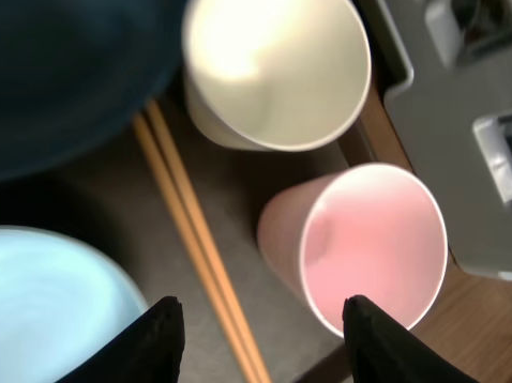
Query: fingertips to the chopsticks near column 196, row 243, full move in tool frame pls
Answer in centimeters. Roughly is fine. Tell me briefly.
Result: Move 4 centimetres left, 4 centimetres down and 10 centimetres forward.
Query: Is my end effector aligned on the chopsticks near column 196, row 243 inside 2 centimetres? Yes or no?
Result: no
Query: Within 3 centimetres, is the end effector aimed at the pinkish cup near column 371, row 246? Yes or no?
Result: no
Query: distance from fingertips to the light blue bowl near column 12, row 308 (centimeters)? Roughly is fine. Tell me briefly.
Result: I'd put it at 15 centimetres.
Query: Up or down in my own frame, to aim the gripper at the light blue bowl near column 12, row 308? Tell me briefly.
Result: Move down.
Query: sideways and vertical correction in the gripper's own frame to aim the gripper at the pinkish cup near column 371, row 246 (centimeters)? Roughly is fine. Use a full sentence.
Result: It's 6 centimetres right and 4 centimetres down in the gripper's frame.
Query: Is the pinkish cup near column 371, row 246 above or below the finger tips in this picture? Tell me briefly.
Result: The pinkish cup near column 371, row 246 appears above the finger tips in the picture.
